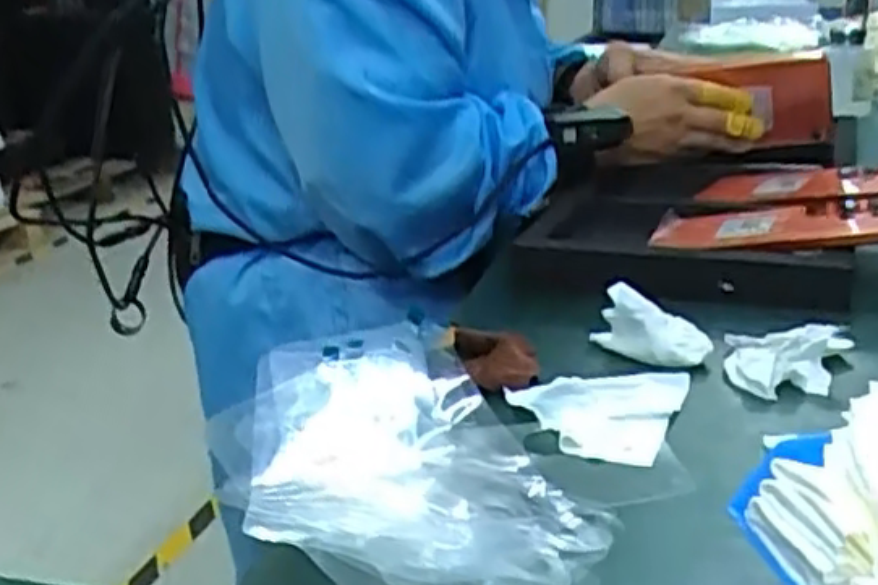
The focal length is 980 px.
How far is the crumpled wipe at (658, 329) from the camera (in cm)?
55.4
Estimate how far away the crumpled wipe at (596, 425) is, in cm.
50.2
